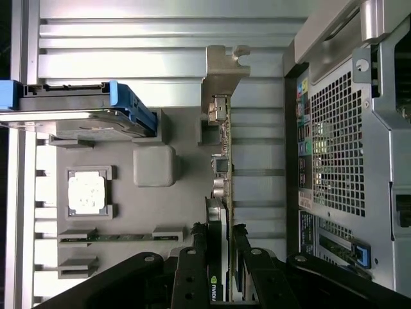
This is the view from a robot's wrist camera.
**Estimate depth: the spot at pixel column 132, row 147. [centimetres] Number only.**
32

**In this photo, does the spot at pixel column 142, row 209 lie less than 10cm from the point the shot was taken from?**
No.

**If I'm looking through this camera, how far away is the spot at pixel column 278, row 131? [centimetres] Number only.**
33

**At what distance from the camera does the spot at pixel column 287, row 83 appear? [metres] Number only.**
0.31

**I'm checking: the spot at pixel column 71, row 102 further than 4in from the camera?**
Yes.

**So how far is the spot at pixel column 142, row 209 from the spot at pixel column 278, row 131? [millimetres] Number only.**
201

